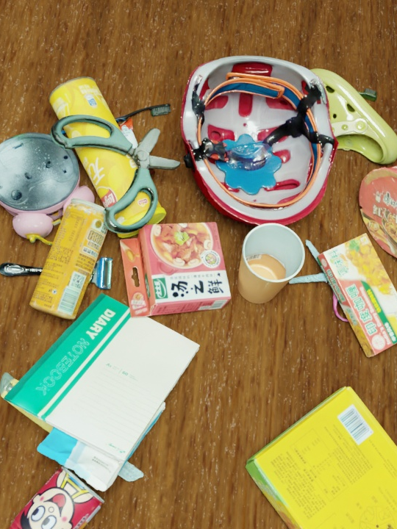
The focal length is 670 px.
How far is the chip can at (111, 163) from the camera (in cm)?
91.2
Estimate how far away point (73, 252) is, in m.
0.82
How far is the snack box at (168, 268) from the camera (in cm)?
89.2
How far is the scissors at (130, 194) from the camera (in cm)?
85.8
